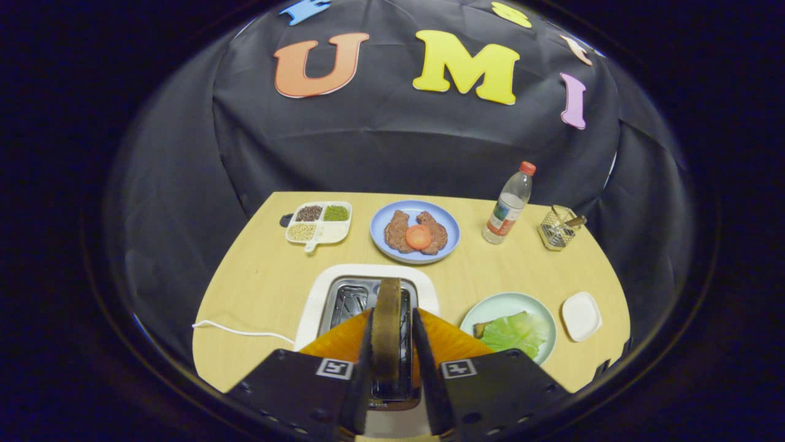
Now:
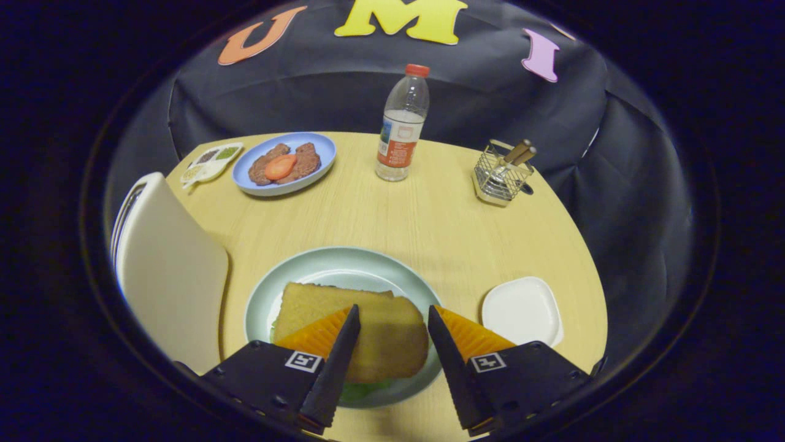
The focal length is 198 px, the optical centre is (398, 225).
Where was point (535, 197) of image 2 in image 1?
[577, 238]
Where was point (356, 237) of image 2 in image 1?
[494, 287]
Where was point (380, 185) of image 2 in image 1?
[491, 248]
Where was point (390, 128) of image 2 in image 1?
[507, 212]
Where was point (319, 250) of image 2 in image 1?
[490, 299]
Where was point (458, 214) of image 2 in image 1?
[539, 262]
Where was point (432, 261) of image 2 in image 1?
[534, 294]
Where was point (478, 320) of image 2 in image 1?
[558, 322]
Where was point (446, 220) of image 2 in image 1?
[534, 267]
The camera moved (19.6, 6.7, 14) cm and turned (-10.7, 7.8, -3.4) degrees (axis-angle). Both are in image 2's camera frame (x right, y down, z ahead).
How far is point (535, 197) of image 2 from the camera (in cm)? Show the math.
Match in image 1: (577, 238)
Lens distortion: too large to triangulate
Depth ≈ 40.9 cm
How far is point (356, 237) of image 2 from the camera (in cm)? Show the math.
Match in image 1: (494, 287)
Lens distortion: too large to triangulate
Depth ≈ 26.0 cm
